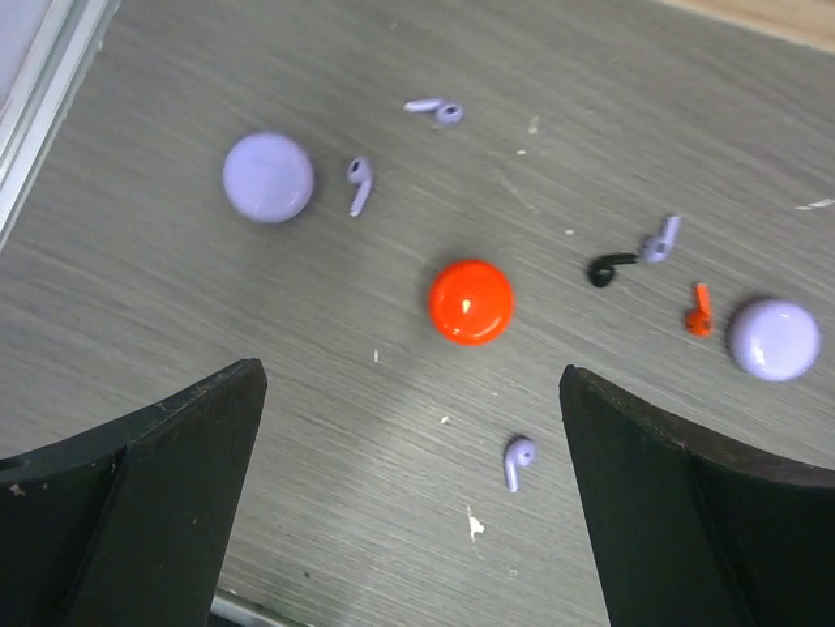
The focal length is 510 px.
In this wrist-cam shot, is the lavender earbud near x=519, y=453 on the left or the right side of the fingers?
Answer:
right
How far to go forward till I'm level with the lavender earbud near x=519, y=453? Measure in cm.
Answer:
4.7
